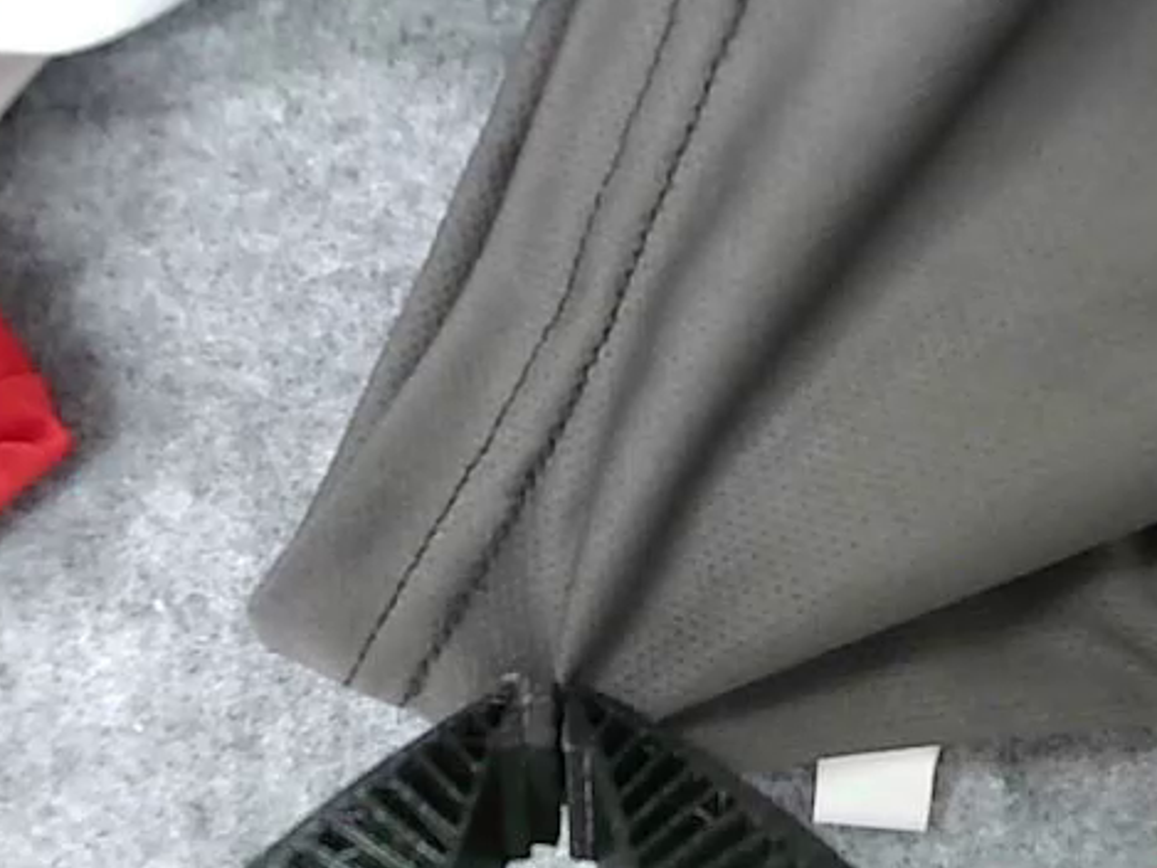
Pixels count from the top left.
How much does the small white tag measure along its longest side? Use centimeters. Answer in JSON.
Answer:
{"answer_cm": 1.5}
